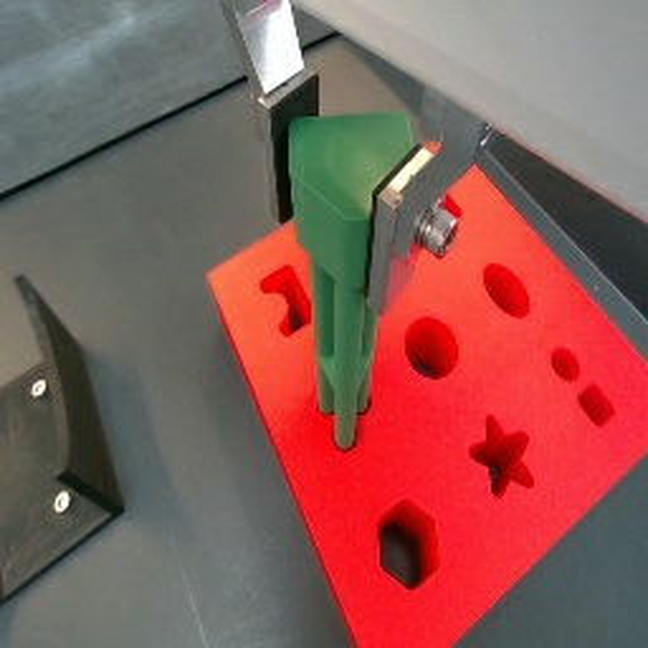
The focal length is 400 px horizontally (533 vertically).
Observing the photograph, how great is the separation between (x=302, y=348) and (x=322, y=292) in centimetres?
9.6

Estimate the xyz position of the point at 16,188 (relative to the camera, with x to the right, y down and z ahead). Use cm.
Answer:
(-30.5, -10.3, 39.7)

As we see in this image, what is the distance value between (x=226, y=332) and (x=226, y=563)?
13.2 cm

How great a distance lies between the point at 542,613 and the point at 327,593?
0.133 metres

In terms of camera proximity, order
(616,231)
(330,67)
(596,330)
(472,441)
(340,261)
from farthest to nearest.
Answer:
1. (330,67)
2. (616,231)
3. (596,330)
4. (472,441)
5. (340,261)

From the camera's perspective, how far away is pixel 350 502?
222 millimetres

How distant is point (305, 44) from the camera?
0.483m

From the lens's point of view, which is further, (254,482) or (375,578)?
(254,482)

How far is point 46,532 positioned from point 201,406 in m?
0.115

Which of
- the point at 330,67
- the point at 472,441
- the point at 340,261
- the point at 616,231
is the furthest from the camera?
the point at 330,67

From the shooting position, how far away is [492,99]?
2.71 inches

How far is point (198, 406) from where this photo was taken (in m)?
0.300

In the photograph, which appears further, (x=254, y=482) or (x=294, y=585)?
(x=254, y=482)

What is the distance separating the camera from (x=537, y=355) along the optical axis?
256 mm

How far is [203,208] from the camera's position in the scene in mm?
380

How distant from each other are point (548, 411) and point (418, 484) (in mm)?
90

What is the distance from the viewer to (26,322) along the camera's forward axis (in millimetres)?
332

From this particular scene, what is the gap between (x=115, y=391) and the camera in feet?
1.005

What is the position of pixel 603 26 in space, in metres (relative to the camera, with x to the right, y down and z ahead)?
(0.039, -0.031, 0.054)

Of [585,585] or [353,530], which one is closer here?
[353,530]

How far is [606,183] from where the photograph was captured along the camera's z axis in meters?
0.062

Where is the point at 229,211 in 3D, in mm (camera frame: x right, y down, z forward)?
(-84, -81, 378)

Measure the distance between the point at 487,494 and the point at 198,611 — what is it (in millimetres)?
183
